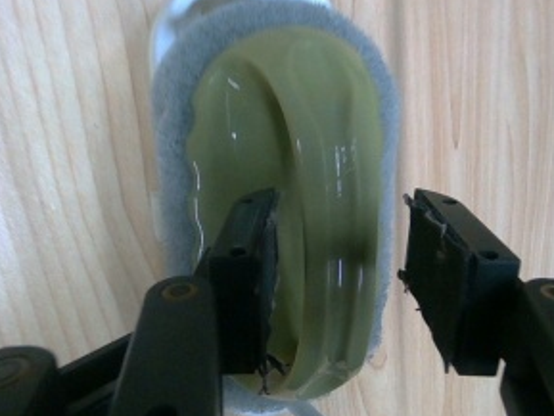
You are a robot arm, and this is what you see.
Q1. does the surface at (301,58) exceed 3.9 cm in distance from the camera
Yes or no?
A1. Yes

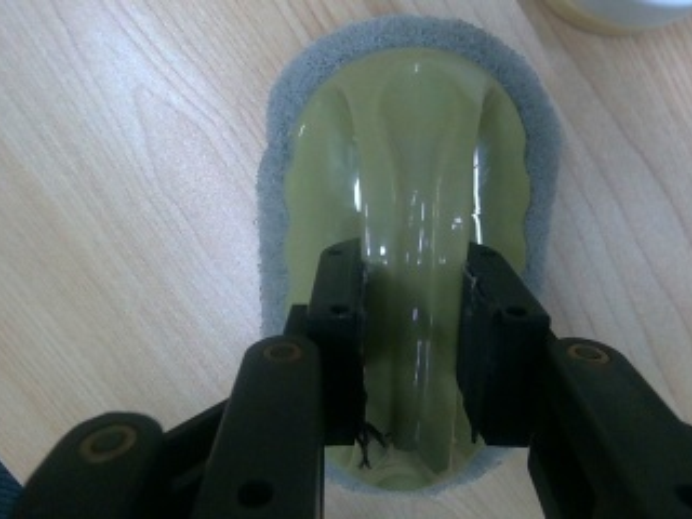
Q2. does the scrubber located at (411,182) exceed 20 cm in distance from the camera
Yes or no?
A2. No

